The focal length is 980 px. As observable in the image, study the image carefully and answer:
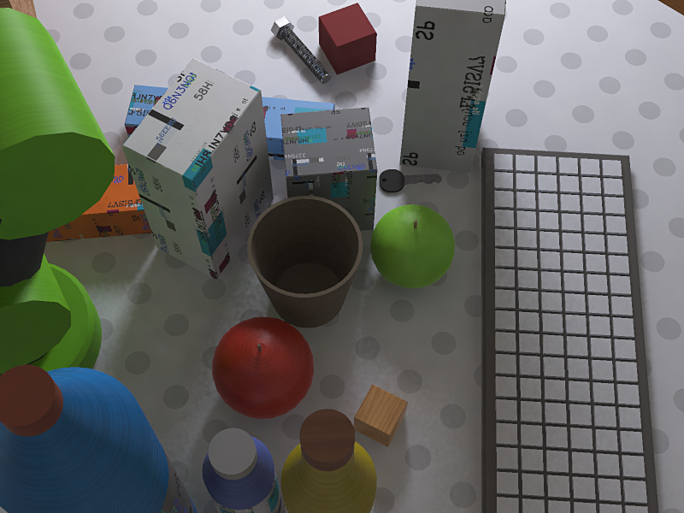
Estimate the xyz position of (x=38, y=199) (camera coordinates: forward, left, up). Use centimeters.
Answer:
(57.2, 17.6, 3.3)

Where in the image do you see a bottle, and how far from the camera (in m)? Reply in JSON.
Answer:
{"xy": [240, 474], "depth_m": 0.617}

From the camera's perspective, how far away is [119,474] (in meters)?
0.509

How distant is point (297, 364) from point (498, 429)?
0.536ft

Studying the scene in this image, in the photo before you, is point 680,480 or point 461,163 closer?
point 680,480

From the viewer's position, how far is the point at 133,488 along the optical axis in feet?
1.715

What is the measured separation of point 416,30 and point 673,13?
1.222ft

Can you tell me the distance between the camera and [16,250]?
627 millimetres

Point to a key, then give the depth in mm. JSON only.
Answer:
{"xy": [401, 179], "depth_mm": 872}

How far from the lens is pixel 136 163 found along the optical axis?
717mm

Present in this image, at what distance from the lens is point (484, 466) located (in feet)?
2.443

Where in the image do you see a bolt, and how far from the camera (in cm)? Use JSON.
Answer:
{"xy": [299, 48], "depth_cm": 92.7}

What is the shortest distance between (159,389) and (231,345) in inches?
3.63

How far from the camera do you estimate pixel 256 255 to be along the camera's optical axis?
76.3cm

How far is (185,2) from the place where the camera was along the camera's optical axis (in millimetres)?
971

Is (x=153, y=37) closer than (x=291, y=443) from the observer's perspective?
No

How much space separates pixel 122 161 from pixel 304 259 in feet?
0.643

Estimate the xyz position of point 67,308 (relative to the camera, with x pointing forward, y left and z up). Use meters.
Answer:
(0.689, 0.193, -0.036)

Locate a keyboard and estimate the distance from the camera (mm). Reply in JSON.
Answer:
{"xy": [563, 337], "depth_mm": 789}

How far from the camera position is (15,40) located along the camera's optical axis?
564 mm

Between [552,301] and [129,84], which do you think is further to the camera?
[129,84]
